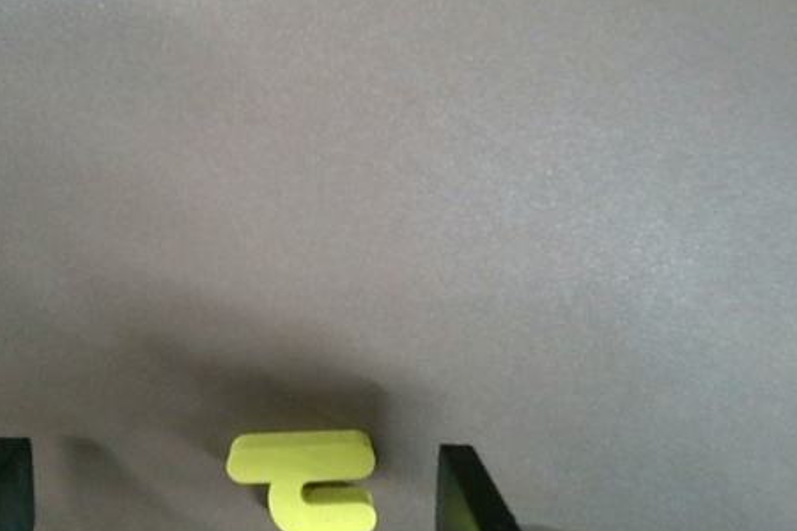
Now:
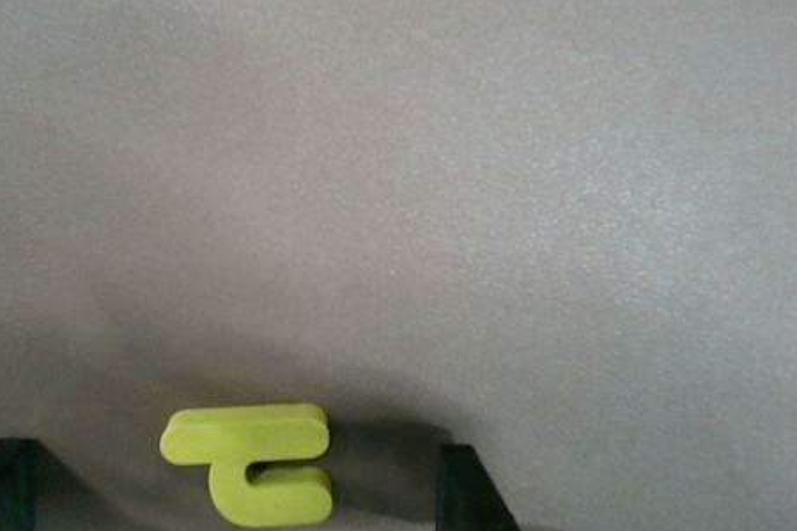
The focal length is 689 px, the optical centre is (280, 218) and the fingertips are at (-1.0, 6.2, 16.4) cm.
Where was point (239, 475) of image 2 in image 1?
[295, 493]
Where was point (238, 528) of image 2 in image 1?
out of view
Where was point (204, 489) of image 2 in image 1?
[261, 503]
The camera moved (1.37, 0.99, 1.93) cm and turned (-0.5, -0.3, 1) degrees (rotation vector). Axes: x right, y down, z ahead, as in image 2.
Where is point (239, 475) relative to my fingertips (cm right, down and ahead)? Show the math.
In image 1: (295, 493)
Lens distortion: small
Without the rotation = (295, 493) rotated by (0.5, 0.3, -1) degrees = (303, 486)
Parallax in x = 303 - 239 = 64 px
Pixels from centre = 303 - 280 = 23 px
Depth = (focal length * move right - pixels from centre * move ahead) / parallax = (689 * 1.37 - 23 * 1.93) / 64 = (943.93 - 44.39) / 64 = 899.54 / 64 = 14.1 cm
Right of the camera = (x - centre x) * depth / focal length = (239 - 280) * 14.1 / 689 = -0.8 cm
Down from the camera = (y - centre y) * depth / focal length = (475 - 218) * 14.1 / 689 = 5.3 cm
Offset = (right, down, depth) - fingertips = (-0.8, 5.3, 14.1) - (-1.0, 6.2, 16.4) = (0.2, -0.9, -2.3) cm
If I closed now, would that point be between the fingertips? maybe
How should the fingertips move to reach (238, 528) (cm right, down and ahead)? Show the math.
In image 1: out of view, so can't triangulate
Depth by eye ≈ 14.7 cm
Right of the camera = (x - centre x) * depth / focal length = (238 - 280) * 14.7 / 689 = -0.9 cm
Down from the camera = (y - centre y) * depth / focal length = (528 - 218) * 14.7 / 689 = 6.6 cm
Offset = (right, down, depth) - fingertips = (-0.9, 6.6, 14.7) - (-1.0, 6.2, 16.4) = (0.1, 0.4, -1.7) cm
If I closed now, would that point be between the fingertips? yes
